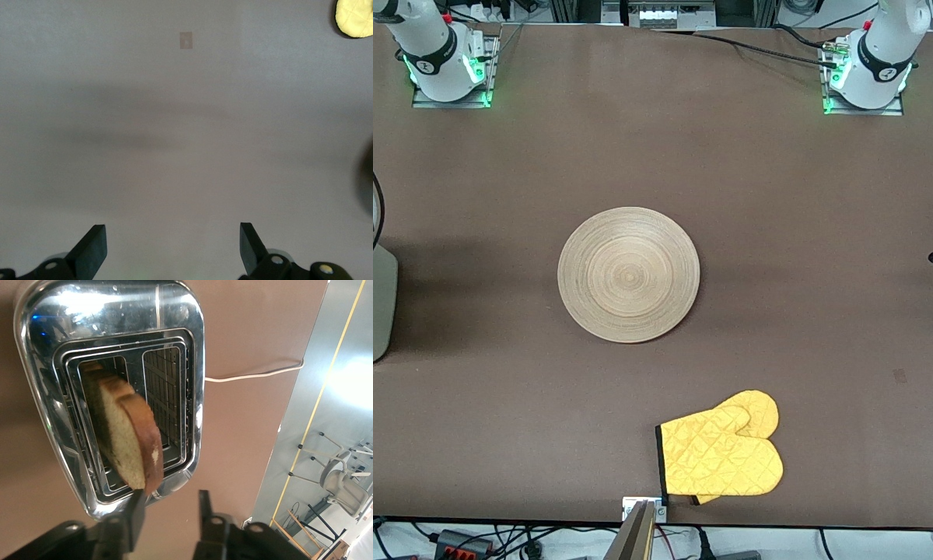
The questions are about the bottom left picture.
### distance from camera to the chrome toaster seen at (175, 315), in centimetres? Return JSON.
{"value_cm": 19.0}

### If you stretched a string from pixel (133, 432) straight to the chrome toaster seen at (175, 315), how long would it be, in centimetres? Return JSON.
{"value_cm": 10.4}

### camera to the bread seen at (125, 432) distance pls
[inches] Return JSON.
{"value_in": 7.1}

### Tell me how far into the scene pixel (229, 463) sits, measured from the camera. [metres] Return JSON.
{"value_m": 0.694}

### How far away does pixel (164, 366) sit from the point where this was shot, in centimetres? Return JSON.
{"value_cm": 24.4}

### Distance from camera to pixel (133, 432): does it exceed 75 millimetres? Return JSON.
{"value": true}

